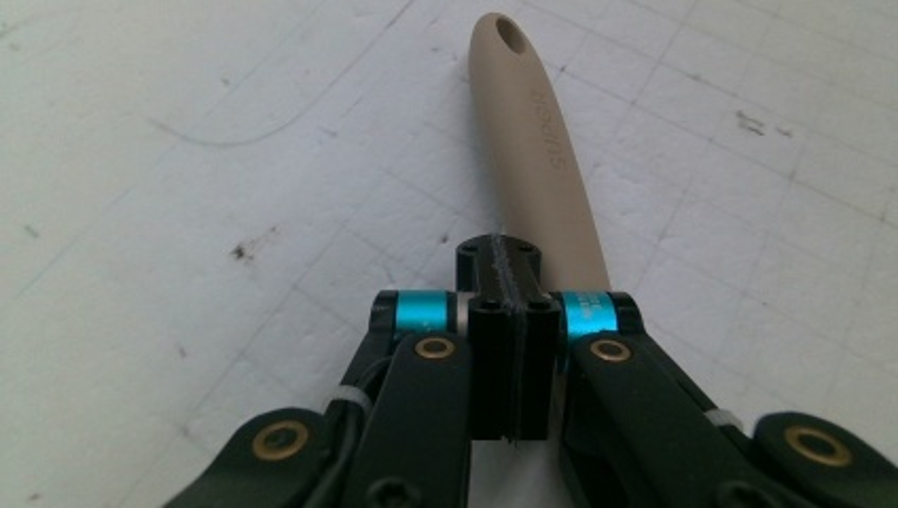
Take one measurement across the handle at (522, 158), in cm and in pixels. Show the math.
Real span ≈ 1.8 cm
Endpoints: (493, 167), (571, 145)
Apparent span = √((571 - 493)² + (167 - 145)²) = 81 px
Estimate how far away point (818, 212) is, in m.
0.121
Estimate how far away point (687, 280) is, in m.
0.114
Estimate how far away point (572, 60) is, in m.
0.142
